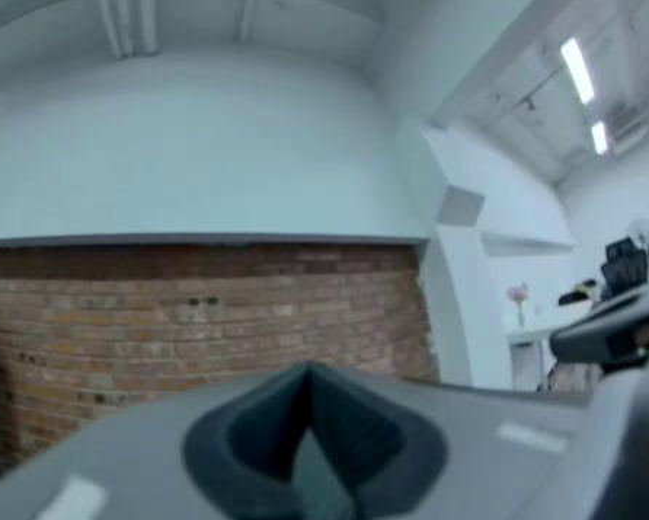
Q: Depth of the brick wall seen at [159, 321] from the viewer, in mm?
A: 646
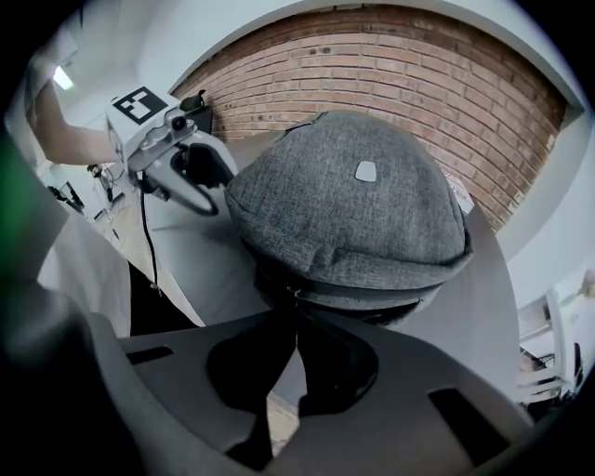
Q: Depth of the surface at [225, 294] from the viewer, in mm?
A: 146
